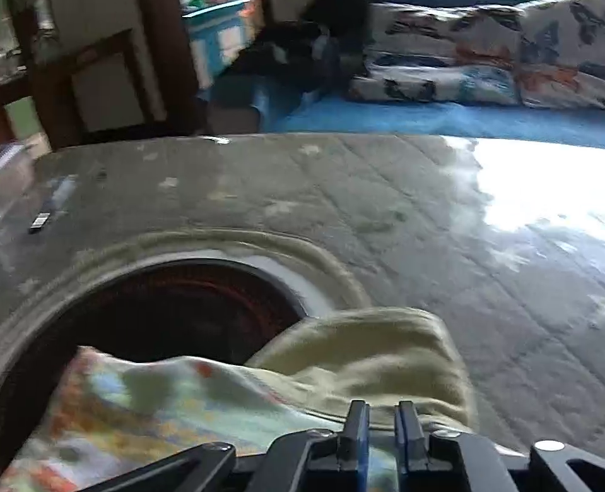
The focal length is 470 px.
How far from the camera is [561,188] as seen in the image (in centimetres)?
32.0

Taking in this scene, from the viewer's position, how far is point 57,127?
9.529 ft

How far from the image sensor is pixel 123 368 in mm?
227

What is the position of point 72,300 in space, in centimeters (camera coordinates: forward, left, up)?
(33.2, 18.0, -3.7)

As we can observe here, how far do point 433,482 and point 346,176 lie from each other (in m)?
0.33

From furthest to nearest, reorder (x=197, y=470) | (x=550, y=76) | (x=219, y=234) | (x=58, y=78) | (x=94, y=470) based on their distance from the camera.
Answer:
(x=58, y=78)
(x=550, y=76)
(x=219, y=234)
(x=94, y=470)
(x=197, y=470)

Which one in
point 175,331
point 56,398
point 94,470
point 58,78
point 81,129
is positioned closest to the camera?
point 94,470

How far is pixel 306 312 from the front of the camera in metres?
0.26

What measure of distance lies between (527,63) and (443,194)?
56.24 inches

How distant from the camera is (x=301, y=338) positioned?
21.3cm

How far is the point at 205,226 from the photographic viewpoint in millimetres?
372

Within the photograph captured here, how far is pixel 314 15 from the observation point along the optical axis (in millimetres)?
1722

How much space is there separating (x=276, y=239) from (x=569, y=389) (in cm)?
21.7

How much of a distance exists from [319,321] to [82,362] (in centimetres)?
13.5

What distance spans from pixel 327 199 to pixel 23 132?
14.920ft

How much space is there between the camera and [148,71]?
2.57 m

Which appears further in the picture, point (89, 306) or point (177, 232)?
point (177, 232)

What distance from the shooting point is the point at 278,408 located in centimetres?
17.3

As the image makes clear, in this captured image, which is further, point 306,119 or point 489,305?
point 306,119

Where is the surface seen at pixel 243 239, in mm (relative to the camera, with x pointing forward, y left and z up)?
(345, 44, 5)

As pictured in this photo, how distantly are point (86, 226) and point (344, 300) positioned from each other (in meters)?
0.30

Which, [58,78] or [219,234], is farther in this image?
[58,78]

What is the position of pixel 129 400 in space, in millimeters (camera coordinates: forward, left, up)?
(210, 87, -72)
